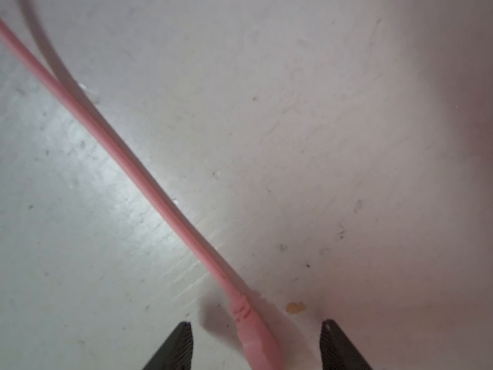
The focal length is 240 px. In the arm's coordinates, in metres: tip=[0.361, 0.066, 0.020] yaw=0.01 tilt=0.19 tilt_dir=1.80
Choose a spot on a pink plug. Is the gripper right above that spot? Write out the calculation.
Pink plug: pixel (261, 354)
Where the gripper would land: (254, 329)
Error right in the image ≈ 0.003 m
Error up in the image ≈ -0.008 m
Image right, in the arm's axes = (cos(yaw), sin(yaw)) = (cos(0.01), sin(0.01)) = (1.000, 0.010)
Image up, in the arm's axes = (-sin(yaw), cos(yaw)) = (-0.010, 1.000)
Move = error right × image right + error up × image up = 0.003 × (1.000, 0.010) + (-0.008) × (-0.010, 1.000) = (0.003, -0.008) m
Target = tip + move = (0.361, 0.066) + (0.003, -0.008) = (0.364, 0.058) m
Length of the move = √(0.003² + (-0.008)²) = 0.009 m
Lined up (within 0.02 m)? 0.009 < 0.02, so yes
